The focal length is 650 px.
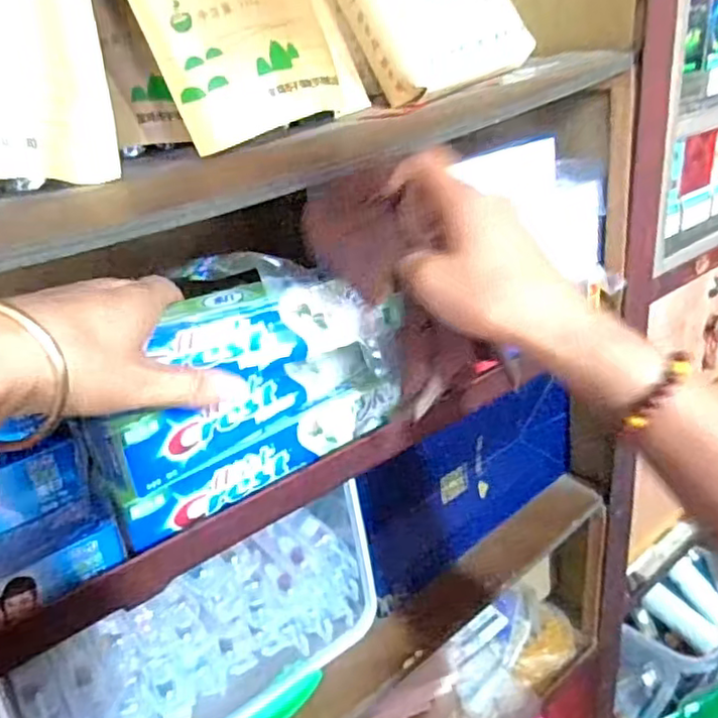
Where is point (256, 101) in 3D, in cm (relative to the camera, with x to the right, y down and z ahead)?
(-6.3, -15.9, 40.3)

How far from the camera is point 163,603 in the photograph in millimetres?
440

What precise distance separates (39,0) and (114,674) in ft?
1.314

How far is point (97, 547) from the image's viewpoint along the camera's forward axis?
12.52 inches

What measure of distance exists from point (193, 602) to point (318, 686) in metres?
0.121

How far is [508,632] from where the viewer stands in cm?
71.0

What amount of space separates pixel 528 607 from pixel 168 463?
1.717 feet

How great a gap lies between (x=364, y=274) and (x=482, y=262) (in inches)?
2.31

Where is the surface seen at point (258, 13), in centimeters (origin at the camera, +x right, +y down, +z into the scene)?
(-6.2, -21.3, 40.4)

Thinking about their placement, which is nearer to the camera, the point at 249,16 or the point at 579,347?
the point at 579,347

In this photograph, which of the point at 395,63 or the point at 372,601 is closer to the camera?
the point at 395,63

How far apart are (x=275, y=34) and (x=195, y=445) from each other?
0.851 ft

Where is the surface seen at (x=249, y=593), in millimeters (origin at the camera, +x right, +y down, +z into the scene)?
(-80, 171, 478)

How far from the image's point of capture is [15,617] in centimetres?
29.9

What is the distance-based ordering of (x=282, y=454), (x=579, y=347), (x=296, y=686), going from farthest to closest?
(x=296, y=686), (x=282, y=454), (x=579, y=347)

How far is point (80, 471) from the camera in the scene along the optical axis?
1.105 ft

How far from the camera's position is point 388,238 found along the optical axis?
321 millimetres

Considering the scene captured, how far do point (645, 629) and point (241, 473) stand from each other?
0.979m

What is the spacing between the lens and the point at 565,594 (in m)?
0.757

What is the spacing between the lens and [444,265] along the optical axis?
31.0 cm

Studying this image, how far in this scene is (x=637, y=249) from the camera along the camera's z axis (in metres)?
0.560

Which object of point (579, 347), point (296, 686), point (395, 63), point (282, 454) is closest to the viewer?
point (579, 347)

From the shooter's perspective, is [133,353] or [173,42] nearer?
[133,353]
